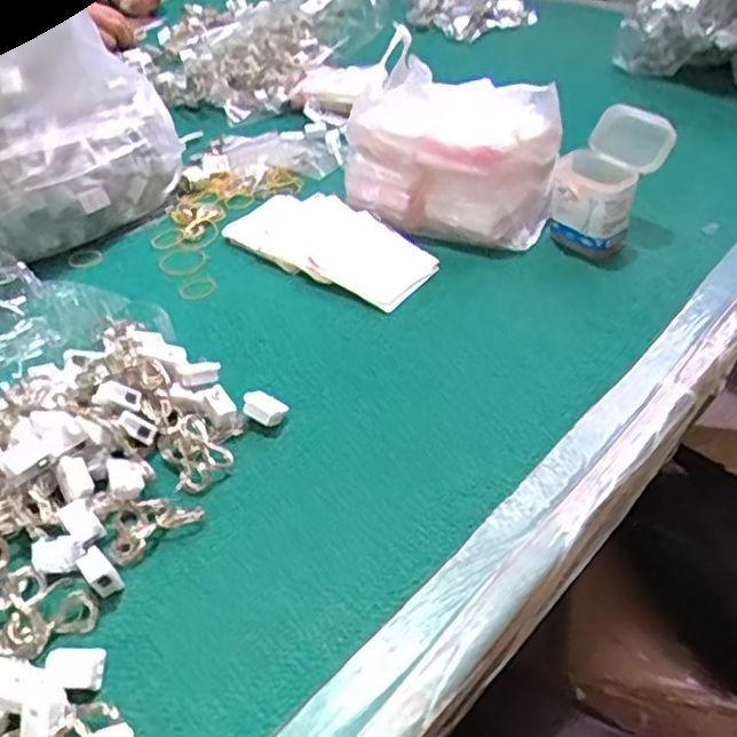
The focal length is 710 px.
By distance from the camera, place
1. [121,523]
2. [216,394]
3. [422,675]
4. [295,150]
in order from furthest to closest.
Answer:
[295,150]
[216,394]
[121,523]
[422,675]

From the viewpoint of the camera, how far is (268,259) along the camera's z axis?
65.2 centimetres

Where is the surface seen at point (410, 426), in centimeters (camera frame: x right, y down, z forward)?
(2.9, 3.9, 48.6)

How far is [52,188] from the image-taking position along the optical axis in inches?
25.90

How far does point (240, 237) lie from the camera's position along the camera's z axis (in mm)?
678

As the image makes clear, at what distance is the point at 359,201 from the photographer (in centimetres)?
68.0

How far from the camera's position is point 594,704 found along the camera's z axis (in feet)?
2.477

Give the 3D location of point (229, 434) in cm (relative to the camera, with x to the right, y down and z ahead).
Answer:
(-9.5, 4.5, 48.7)

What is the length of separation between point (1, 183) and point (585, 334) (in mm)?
507

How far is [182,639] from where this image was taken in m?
0.385

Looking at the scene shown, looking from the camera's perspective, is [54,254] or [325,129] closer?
[54,254]

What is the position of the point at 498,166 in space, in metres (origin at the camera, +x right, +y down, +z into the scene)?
(0.110, -0.171, 0.602)

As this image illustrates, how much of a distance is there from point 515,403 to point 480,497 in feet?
0.278

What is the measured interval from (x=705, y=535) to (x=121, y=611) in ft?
2.034

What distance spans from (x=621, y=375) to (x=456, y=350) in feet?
0.394

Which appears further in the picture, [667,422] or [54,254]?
[54,254]

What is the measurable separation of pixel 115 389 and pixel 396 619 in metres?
0.243

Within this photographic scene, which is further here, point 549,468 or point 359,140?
point 359,140

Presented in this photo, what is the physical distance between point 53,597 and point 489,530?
251 mm

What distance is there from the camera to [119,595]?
40.9 cm

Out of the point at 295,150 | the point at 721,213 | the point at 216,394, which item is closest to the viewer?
the point at 216,394

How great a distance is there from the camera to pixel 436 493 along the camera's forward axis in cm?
44.4

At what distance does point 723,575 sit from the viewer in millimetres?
730
